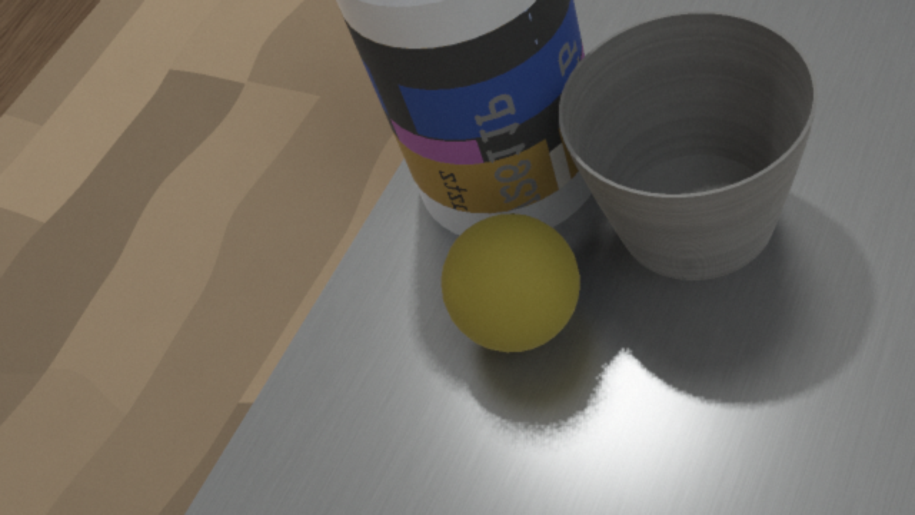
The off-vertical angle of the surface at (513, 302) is 38 degrees.
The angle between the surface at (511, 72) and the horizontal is 90 degrees.
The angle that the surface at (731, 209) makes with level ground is 80 degrees.
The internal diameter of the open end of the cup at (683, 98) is 2.6 inches.
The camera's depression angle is 51 degrees.
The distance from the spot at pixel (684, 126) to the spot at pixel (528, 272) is 3.2 inches.
